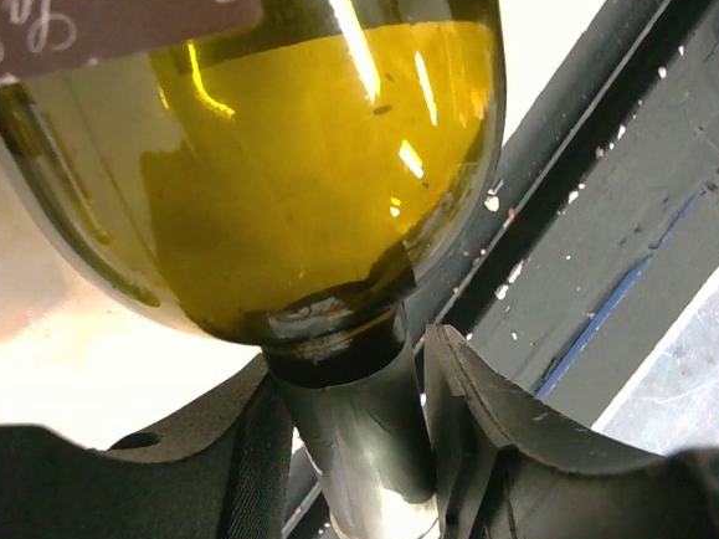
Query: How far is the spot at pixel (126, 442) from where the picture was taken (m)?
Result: 0.07 m.
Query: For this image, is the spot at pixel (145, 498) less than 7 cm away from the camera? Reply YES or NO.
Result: YES.
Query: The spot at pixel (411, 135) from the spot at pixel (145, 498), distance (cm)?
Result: 5 cm.
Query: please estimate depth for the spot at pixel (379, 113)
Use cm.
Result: 7 cm.
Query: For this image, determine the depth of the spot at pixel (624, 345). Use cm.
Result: 26 cm.
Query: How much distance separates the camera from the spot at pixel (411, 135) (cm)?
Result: 7 cm.
